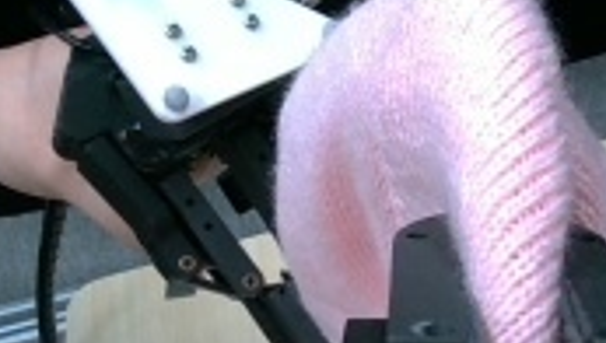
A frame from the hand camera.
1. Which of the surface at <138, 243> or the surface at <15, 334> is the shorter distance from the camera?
surface at <138, 243>
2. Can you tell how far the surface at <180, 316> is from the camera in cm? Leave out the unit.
54.1
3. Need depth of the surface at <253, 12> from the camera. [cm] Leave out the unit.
21.0
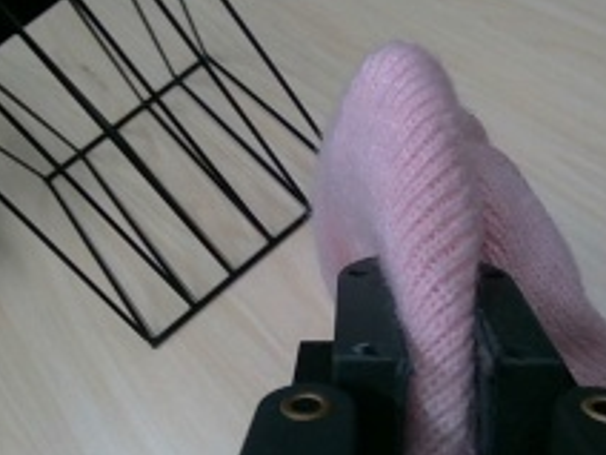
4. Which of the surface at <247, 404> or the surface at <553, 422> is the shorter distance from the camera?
surface at <553, 422>
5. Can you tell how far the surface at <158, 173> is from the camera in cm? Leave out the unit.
46.0
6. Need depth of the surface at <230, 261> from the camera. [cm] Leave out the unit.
39.7
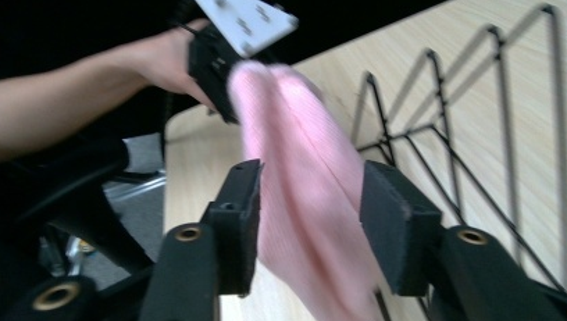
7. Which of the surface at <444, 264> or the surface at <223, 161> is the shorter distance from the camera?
surface at <444, 264>
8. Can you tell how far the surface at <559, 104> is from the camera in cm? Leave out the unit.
31.0
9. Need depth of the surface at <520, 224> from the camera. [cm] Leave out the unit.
25.5
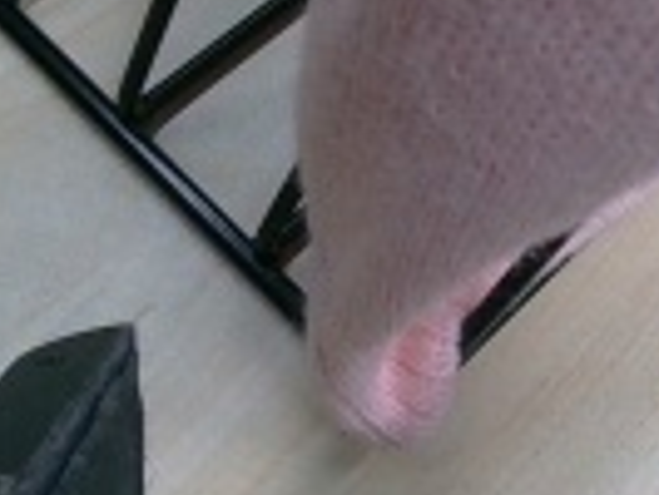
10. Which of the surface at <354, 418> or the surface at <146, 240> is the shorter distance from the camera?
surface at <354, 418>
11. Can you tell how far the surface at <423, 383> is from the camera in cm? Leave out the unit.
14.3
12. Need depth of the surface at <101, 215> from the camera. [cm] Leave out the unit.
17.3
